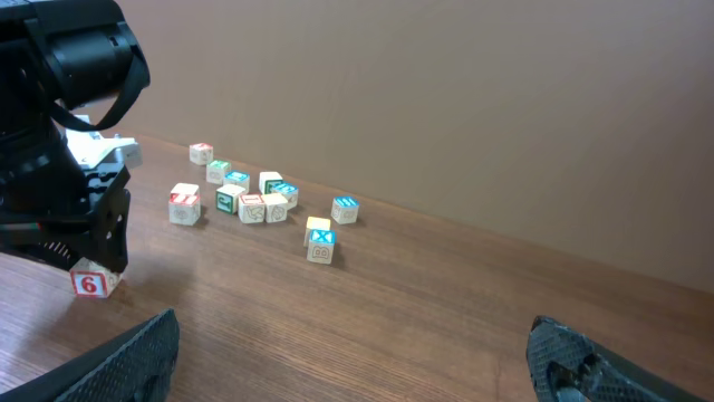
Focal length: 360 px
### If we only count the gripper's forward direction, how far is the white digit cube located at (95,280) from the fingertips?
19.2 cm.

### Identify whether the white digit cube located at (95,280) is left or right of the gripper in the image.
Left.

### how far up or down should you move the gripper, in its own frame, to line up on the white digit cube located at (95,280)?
13.1 cm down.

